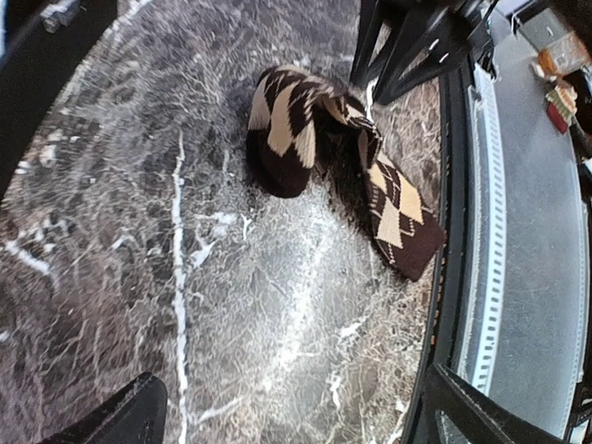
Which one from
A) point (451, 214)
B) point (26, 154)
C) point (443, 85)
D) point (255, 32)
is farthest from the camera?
point (443, 85)

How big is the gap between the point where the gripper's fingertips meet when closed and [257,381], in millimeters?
120

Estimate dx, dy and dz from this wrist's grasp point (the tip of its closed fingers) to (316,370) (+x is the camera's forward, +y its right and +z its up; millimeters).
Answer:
(122, 18, -53)

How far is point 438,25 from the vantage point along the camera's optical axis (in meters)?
0.158

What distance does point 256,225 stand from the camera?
21.8 cm

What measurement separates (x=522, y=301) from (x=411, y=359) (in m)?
0.206

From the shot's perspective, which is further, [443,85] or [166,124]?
[443,85]

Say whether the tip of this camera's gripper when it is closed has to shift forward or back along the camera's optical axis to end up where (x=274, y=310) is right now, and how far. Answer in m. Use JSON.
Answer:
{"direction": "forward", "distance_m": 0.119}

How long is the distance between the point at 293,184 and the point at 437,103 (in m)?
0.235

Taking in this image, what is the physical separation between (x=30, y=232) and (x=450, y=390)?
23.3 centimetres

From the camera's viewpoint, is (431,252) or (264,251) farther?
(431,252)

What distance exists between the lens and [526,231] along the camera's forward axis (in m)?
0.350

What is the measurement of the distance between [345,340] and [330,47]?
26.7 centimetres

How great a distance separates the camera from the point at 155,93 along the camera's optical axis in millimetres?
207

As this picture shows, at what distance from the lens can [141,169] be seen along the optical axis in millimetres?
195

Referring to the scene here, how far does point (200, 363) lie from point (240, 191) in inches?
4.67

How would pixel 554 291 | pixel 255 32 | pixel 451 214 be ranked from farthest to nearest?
pixel 554 291 > pixel 451 214 > pixel 255 32

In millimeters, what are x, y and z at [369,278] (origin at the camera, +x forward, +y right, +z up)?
(244, 64, -44)

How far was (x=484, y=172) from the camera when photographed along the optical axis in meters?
0.330

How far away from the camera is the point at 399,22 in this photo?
206 mm

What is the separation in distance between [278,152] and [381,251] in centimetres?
12.0

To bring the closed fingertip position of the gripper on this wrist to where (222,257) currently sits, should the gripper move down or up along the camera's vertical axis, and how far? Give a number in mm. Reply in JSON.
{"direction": "up", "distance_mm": 31}

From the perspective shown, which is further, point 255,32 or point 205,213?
point 255,32

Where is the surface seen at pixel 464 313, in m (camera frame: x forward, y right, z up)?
(0.279, 0.178, -0.091)

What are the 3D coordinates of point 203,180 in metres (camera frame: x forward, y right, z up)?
(0.210, -0.057, 0.029)

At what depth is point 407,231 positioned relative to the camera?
0.262m

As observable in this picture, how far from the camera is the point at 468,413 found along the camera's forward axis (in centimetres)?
6.2
